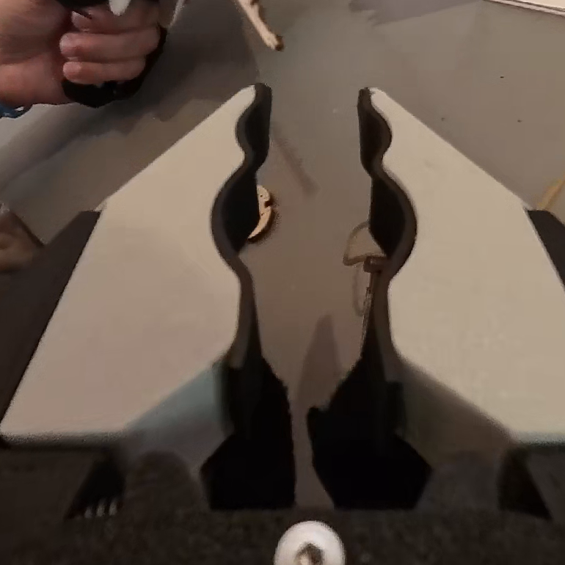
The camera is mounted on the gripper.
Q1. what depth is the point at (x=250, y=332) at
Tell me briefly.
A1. The depth of the point at (x=250, y=332) is 0.080 m.

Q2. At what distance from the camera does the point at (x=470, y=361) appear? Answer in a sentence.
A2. The z-distance from the camera to the point at (x=470, y=361) is 0.073 m.

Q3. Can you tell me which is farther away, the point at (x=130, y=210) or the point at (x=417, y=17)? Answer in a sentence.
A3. Of the two, the point at (x=130, y=210) and the point at (x=417, y=17), the farther is the point at (x=417, y=17).

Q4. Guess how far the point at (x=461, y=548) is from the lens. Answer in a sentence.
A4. The distance between the lens and the point at (x=461, y=548) is 0.056 m.

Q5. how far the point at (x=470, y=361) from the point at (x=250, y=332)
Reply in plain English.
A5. Straight-line distance, the point at (x=470, y=361) to the point at (x=250, y=332): 0.028 m.

